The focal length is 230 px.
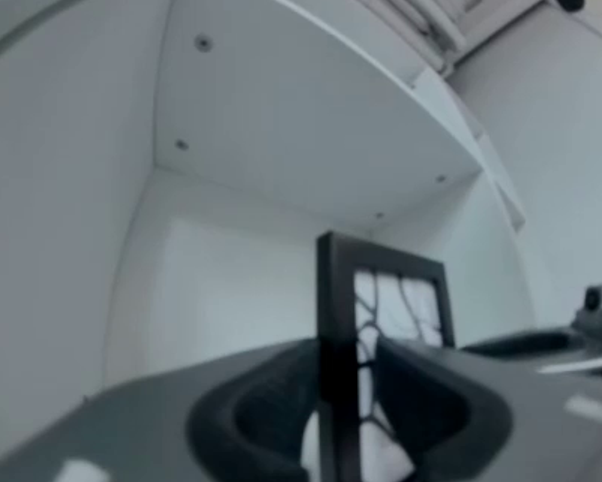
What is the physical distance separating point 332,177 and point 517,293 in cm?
26.8

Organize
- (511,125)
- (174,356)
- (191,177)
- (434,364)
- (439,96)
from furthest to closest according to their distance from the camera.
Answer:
1. (511,125)
2. (439,96)
3. (191,177)
4. (174,356)
5. (434,364)

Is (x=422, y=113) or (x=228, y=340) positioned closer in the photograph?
(x=422, y=113)

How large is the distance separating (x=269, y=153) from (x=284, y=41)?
0.12m

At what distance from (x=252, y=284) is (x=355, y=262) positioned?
20.4cm

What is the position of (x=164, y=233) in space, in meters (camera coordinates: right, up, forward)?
(-0.161, 0.007, 0.257)

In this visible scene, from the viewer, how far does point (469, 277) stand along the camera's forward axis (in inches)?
9.62

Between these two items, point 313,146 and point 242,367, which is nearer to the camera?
point 242,367

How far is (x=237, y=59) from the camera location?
145mm

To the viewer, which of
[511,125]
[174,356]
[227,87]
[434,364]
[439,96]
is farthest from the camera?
[511,125]

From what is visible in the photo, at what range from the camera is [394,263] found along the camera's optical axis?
120 millimetres

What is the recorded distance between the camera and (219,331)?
10.06 inches

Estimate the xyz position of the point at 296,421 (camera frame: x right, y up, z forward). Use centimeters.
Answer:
(-0.5, -7.7, 8.4)

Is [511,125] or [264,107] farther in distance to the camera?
[511,125]

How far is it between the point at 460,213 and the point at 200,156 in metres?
0.35

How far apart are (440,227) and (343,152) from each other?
189mm

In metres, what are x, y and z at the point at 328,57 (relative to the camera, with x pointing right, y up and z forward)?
(0.015, 0.138, 0.140)

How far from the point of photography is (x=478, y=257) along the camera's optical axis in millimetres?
236

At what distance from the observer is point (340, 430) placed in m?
0.09

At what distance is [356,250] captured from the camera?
114 millimetres

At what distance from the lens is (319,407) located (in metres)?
0.10

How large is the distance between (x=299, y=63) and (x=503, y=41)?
1.44 m

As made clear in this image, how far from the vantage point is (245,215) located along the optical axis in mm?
311
